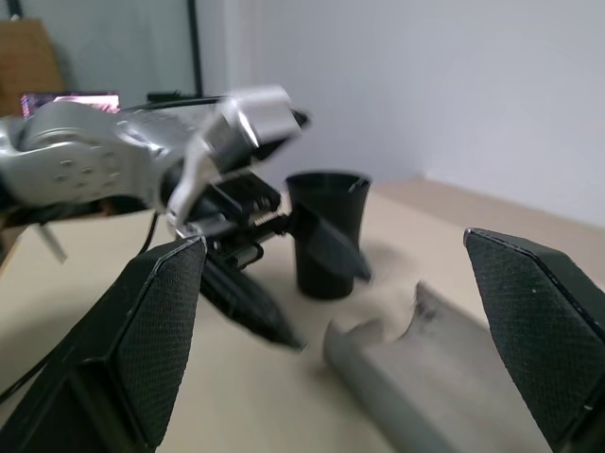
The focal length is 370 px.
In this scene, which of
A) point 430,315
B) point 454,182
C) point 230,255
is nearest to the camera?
point 230,255

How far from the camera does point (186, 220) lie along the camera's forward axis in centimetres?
23.3

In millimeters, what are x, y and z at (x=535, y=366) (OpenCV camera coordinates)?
(47, 28, 72)

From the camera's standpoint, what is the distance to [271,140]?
19.6 centimetres

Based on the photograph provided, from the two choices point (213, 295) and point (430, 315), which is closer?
point (213, 295)

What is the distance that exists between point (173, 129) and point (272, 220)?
3.78 inches

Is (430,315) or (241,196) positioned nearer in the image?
(241,196)

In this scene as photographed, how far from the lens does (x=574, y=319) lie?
0.063 meters

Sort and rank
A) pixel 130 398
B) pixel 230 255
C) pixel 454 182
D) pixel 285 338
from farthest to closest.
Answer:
pixel 454 182 > pixel 230 255 > pixel 285 338 > pixel 130 398

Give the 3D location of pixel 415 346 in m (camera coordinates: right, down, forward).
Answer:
(0.093, 0.096, 0.295)

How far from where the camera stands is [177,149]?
0.834 ft

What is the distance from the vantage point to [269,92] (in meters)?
0.204

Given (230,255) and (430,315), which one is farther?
(430,315)

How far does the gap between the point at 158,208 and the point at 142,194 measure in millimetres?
15

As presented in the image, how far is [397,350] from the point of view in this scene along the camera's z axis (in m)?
0.291

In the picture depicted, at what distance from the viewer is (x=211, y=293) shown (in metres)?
0.186

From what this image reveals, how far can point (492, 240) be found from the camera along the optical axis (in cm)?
8.8

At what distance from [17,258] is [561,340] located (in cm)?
54.4

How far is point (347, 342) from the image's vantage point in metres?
0.243

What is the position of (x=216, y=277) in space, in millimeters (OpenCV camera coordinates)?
(-41, 26, 186)

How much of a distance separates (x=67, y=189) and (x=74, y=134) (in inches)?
1.48

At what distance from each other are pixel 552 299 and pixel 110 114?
273 mm
